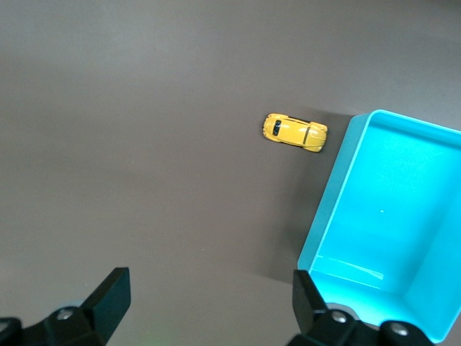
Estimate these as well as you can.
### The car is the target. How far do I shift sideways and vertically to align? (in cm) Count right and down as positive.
[+11.7, -9.1]

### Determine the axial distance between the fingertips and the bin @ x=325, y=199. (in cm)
30.1

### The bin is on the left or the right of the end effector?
right

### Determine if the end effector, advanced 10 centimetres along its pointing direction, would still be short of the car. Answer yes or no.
yes

